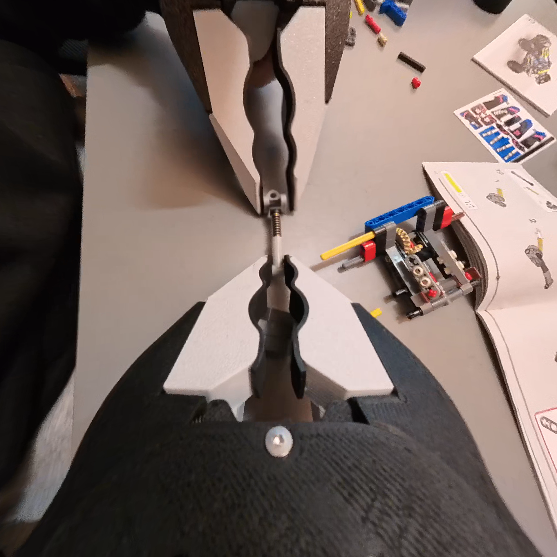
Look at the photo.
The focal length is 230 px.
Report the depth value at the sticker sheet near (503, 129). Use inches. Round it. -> 9 inches
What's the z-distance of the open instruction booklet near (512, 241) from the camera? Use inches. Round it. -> 7 inches
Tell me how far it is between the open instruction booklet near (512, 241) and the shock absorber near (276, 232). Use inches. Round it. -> 7 inches
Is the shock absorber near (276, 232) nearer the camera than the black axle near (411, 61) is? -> yep
